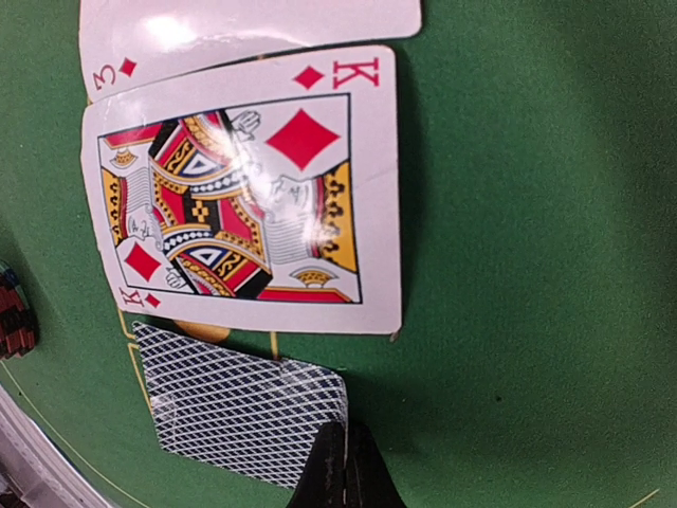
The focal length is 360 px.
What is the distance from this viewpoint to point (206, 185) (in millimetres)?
73

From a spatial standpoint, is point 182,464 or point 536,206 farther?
point 182,464

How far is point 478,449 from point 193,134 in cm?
10.9

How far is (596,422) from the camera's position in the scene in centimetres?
7.7

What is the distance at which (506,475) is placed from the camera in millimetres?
89

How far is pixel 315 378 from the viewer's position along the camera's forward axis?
0.284 ft

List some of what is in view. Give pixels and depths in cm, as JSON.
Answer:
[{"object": "face-down card", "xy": [249, 407], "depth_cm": 9.4}]

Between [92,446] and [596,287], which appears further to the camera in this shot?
[92,446]

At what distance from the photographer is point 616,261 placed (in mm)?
63

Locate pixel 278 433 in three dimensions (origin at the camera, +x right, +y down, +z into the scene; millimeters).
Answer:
(-18, 53, 95)

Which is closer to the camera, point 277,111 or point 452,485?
point 277,111

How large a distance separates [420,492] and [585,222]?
0.095 meters

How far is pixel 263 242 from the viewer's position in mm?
75

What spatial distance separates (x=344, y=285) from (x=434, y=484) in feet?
0.247

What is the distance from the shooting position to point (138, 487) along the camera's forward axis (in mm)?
144

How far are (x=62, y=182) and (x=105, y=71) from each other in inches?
1.55

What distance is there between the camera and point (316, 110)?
64mm

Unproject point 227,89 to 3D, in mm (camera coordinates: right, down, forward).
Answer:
(-23, -33, 66)
